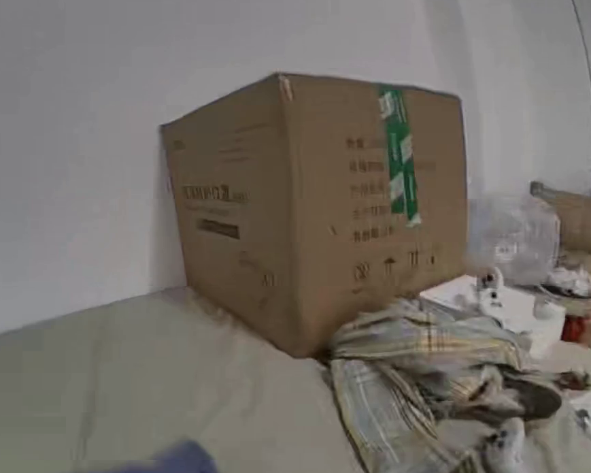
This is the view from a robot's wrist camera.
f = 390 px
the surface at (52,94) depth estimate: 879 millimeters
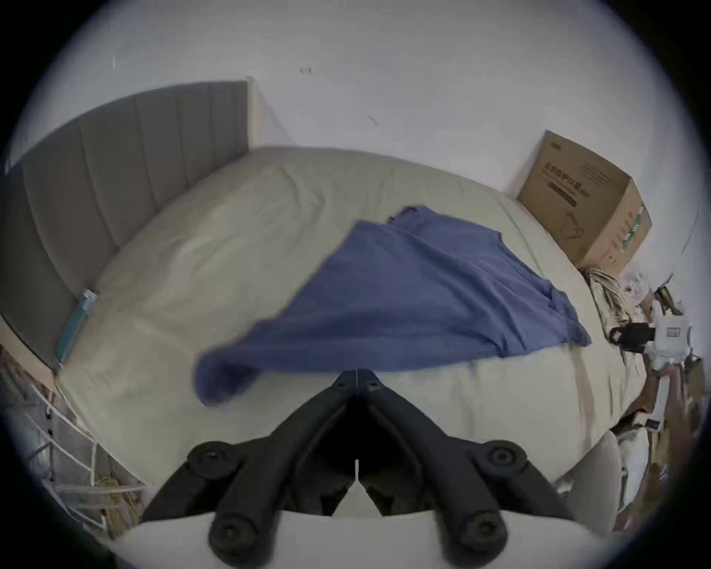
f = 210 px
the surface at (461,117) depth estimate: 701 millimeters
